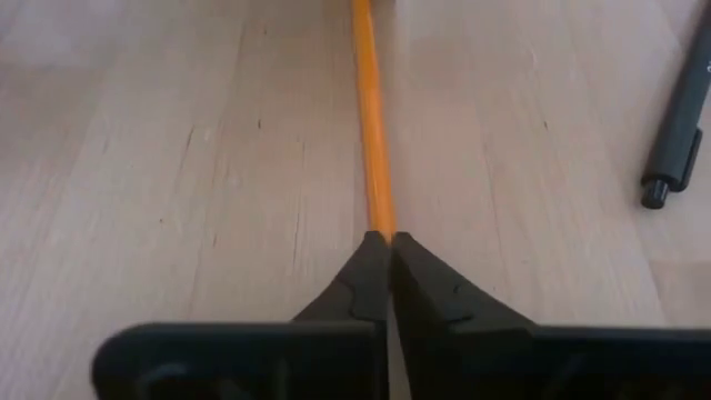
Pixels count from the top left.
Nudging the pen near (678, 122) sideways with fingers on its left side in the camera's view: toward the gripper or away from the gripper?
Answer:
away from the gripper
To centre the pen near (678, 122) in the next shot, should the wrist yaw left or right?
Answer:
right
